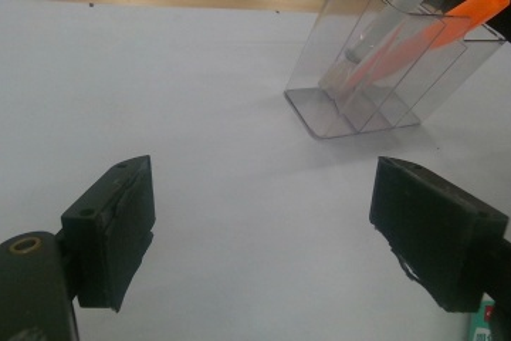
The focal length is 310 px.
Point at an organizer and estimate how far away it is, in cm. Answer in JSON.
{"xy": [389, 58], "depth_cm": 18.4}
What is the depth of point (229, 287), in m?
0.154
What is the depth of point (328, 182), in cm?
21.4
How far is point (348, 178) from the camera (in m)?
0.221
